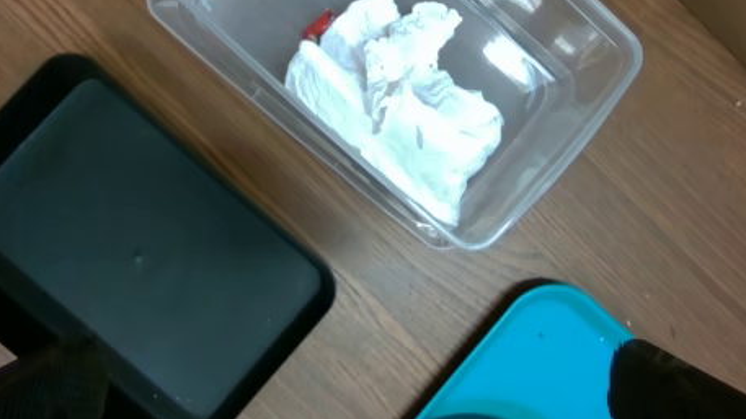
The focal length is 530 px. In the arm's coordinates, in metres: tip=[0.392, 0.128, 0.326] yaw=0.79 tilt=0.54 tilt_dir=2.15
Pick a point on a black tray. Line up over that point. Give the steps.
Black tray: at (77, 230)
Where the gripper would land: (307, 244)
Offset right in the picture ≈ -0.175 m
Offset up in the picture ≈ 0.010 m
Picture right, in the arm's axes = (cos(yaw), sin(yaw)) = (cos(0.79), sin(0.79)) = (0.704, 0.710)
Picture up, in the arm's axes = (-sin(yaw), cos(yaw)) = (-0.710, 0.704)
Move = offset right · picture right + offset up · picture up = -0.175 · (0.704, 0.710) + 0.010 · (-0.710, 0.704) = (-0.130, -0.117) m
Goal = tip + move = (0.392, 0.128) + (-0.130, -0.117) = (0.262, 0.011) m
Distance to move = √((-0.130)² + (-0.117)²) = 0.175 m
Lined up already (within 0.02 m)? 0.175 ≥ 0.02, so no
